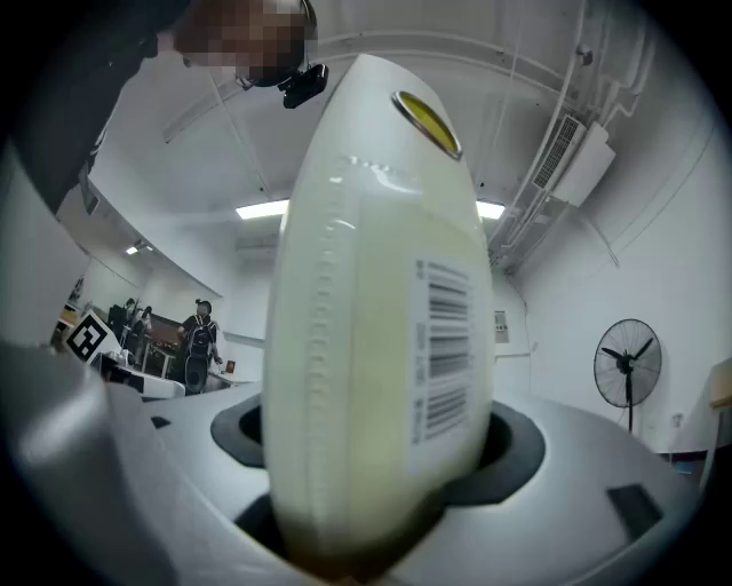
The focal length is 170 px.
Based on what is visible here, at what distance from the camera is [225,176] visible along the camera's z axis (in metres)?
1.86

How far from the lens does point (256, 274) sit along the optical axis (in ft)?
10.71

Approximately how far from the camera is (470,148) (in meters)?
1.45

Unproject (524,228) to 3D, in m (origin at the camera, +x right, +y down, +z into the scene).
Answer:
(2.245, -0.934, 1.902)

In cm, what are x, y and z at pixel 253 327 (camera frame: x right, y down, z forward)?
(-209.4, 63.3, 276.3)

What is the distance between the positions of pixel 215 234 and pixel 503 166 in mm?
4690

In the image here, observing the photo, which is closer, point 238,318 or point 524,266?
point 524,266

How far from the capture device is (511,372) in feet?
6.83

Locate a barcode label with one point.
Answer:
(447, 355)

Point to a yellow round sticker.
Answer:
(426, 120)

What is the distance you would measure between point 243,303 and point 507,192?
483.9 cm

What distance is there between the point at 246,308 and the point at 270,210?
6.763 ft

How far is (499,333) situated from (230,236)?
527.3 cm

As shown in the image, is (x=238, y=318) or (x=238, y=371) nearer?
(x=238, y=371)

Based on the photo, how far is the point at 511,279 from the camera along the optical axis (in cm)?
269.8

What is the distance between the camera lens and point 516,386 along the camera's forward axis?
6.467 ft

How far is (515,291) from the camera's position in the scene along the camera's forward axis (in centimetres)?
259.3

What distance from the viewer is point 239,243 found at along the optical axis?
3086 mm
